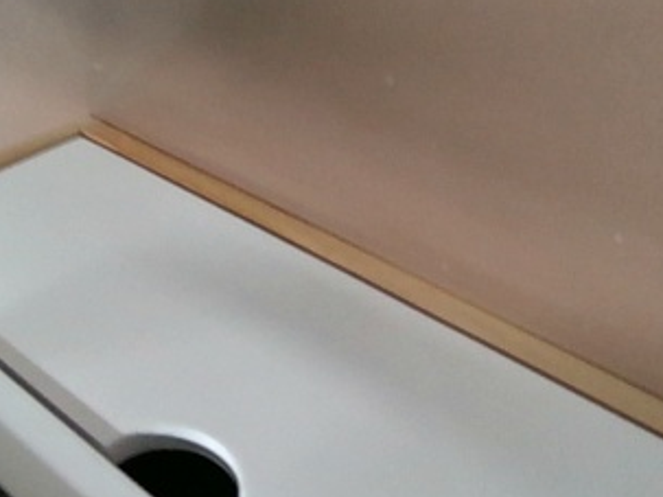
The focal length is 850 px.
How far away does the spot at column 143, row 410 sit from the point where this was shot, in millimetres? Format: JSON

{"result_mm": 214}

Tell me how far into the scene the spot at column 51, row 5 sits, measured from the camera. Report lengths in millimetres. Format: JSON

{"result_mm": 328}

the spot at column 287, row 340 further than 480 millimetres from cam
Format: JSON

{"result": false}

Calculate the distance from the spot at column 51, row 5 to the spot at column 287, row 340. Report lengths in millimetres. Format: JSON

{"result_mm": 180}

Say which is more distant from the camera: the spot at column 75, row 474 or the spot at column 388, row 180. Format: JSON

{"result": "spot at column 388, row 180"}

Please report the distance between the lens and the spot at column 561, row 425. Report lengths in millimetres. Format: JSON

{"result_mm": 217}

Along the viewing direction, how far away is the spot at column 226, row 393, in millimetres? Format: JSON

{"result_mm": 221}

